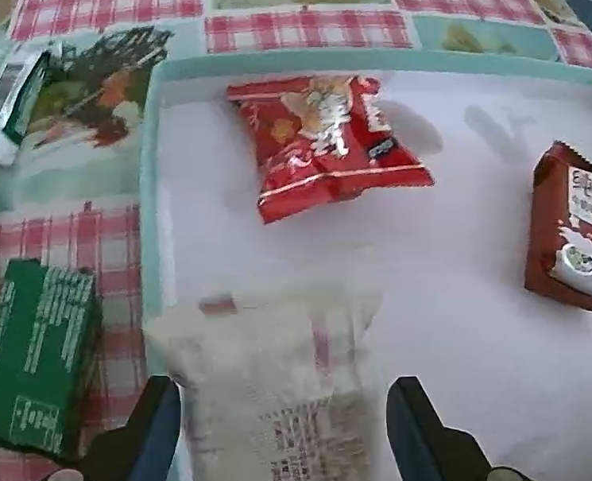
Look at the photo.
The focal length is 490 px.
The estimated depth of pixel (426,435) from the camera is 9.0 cm.
From where the picture was taken, pixel (179,192) is about 21.5 cm away.
In this image, the depth of pixel (412,370) is roughly 19.3 cm.
Measured from the camera, pixel (521,128) is 25.6 cm away.
The camera is separated from pixel (346,159) by 19.0 cm.
